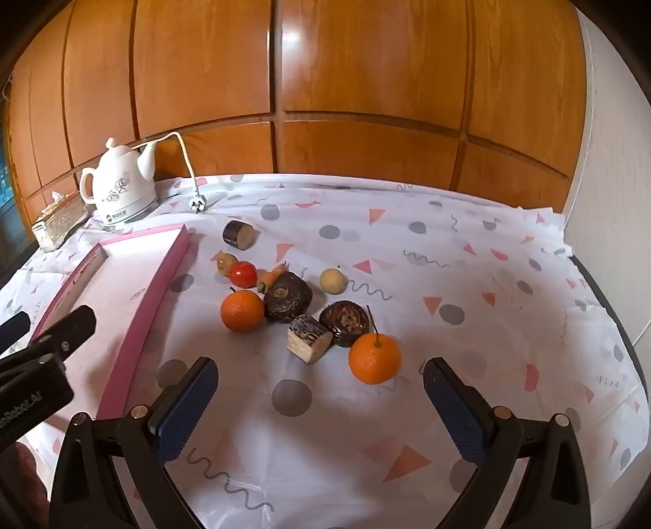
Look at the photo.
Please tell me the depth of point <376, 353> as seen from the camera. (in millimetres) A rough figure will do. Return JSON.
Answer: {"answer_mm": 171}
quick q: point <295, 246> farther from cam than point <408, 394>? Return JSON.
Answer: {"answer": true}
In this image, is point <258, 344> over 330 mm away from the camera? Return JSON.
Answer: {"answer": false}
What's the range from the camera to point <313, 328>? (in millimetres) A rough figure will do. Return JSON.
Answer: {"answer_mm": 186}
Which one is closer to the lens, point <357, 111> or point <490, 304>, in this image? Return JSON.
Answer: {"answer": "point <490, 304>"}
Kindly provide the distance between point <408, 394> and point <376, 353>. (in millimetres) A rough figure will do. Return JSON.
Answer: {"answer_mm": 47}
